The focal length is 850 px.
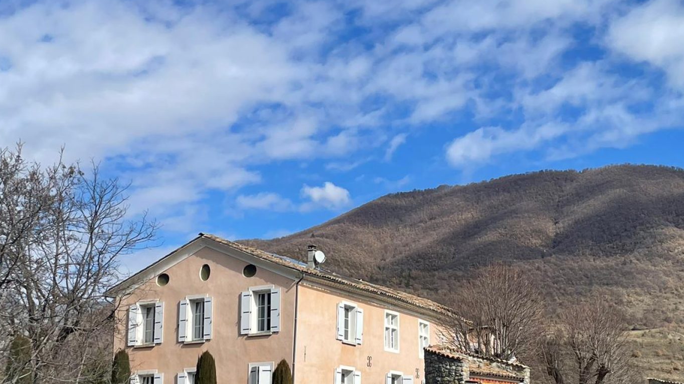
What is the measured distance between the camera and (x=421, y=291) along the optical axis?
234ft

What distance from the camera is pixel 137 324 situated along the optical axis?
3189cm

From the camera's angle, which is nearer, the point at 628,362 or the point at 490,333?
the point at 490,333

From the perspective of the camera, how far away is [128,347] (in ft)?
104

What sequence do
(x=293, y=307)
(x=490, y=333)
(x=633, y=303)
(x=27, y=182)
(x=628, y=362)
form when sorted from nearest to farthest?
(x=27, y=182) → (x=293, y=307) → (x=490, y=333) → (x=628, y=362) → (x=633, y=303)

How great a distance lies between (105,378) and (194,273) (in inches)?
556

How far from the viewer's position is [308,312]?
28.7m

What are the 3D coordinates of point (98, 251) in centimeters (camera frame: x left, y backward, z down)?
(530, -1876, 129)

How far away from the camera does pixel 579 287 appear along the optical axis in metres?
75.3

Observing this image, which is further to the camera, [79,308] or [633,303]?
[633,303]

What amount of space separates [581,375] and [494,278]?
5.22 meters

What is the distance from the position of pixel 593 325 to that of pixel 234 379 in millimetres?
15294

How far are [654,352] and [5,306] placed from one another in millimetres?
44341

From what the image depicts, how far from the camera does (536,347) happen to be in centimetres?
3491

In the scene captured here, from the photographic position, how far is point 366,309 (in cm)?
3167

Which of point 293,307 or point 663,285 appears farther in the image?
point 663,285

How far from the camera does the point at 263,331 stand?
28787 mm

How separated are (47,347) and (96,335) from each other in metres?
8.57

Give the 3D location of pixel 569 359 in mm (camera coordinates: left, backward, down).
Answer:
(-9747, -35989, 7188)

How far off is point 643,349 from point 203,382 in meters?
33.1

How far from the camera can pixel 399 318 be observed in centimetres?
3353

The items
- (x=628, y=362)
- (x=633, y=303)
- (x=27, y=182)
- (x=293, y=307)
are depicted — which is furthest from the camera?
(x=633, y=303)

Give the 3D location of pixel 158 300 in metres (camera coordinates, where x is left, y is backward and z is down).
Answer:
(6.75, -31.53, 3.99)
